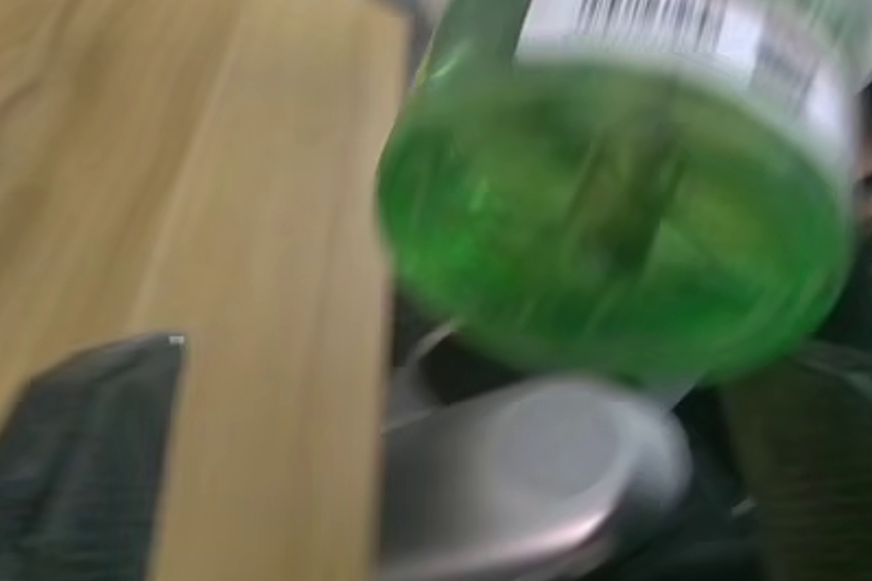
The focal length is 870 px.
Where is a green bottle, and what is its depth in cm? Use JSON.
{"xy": [713, 112], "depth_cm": 7.6}
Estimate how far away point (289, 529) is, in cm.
27.3
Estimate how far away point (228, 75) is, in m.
0.416
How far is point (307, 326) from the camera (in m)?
0.335
